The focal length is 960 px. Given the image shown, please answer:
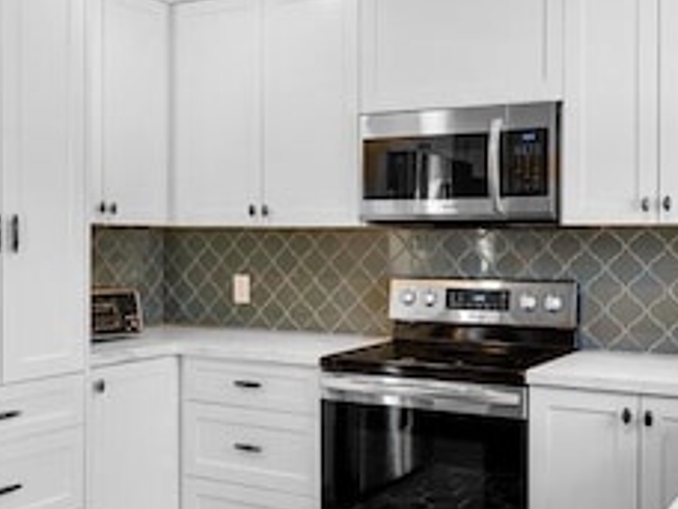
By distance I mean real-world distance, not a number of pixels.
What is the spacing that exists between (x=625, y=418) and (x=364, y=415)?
857mm

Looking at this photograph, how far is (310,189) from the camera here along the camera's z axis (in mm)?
3661

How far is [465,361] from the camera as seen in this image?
10.4 ft

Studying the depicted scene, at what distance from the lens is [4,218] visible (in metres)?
2.84

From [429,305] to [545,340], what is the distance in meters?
0.47

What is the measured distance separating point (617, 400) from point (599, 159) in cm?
81

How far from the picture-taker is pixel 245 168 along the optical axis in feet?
12.5

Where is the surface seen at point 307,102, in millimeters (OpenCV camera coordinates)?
(-117, -574, 3664)

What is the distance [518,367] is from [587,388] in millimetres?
275

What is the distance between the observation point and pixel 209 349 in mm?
3542

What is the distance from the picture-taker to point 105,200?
3660 millimetres

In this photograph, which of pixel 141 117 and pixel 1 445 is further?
pixel 141 117

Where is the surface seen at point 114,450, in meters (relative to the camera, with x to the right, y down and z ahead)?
(-0.77, 0.68, 3.29)

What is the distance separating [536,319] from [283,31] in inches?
57.5

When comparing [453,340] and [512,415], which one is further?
[453,340]

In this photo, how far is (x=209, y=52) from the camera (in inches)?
154

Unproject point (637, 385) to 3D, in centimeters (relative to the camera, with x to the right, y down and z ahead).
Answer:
(85, 37, 273)

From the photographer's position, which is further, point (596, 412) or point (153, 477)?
point (153, 477)

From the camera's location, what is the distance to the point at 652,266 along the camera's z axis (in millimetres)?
3335

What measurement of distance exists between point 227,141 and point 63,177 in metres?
0.93

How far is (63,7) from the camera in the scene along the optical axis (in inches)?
120
